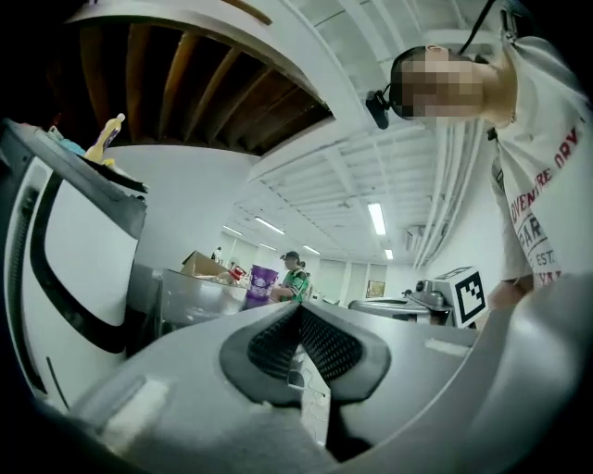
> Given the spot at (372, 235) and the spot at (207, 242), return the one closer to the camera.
the spot at (207, 242)
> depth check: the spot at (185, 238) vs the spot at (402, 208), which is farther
the spot at (402, 208)
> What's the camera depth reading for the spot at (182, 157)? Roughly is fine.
~116 centimetres
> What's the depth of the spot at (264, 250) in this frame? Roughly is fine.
~608 centimetres
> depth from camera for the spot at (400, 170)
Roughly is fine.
~158 centimetres
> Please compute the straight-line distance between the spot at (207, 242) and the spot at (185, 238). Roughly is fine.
~25 centimetres
